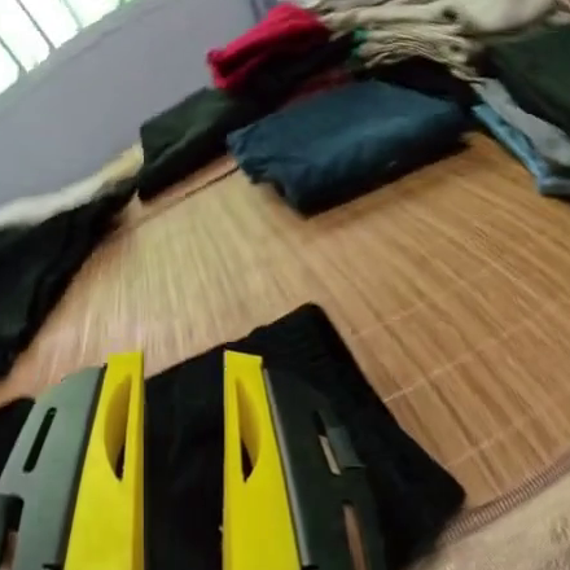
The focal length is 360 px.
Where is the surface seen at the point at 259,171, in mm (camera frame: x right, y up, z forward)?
(-38, 200, 638)

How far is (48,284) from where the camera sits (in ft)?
2.419

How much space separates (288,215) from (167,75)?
6.026 ft

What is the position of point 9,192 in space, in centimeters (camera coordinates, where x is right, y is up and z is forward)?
(-172.9, 72.1, 191.3)

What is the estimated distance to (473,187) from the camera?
0.536 m

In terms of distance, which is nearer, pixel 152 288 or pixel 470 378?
pixel 470 378

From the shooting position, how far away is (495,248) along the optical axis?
421mm

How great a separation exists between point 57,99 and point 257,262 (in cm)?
208.7

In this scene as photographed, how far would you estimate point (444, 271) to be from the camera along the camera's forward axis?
0.421 m

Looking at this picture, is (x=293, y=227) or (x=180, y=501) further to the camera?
(x=293, y=227)

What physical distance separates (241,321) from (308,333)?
155 millimetres

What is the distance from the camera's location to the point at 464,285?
0.393m

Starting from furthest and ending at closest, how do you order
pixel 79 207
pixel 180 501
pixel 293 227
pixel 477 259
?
pixel 79 207
pixel 293 227
pixel 477 259
pixel 180 501

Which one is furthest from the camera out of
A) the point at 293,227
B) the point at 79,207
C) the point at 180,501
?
the point at 79,207

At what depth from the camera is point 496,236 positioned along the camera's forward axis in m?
0.437

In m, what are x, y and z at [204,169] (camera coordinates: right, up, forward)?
(-0.208, 0.326, 0.977)

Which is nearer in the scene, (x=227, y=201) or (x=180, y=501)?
(x=180, y=501)

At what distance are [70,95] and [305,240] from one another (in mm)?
2077

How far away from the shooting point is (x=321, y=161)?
2.020 feet

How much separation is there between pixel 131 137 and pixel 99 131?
0.677ft

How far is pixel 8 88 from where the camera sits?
5.453 feet

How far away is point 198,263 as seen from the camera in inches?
24.75

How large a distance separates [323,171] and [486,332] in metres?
0.366
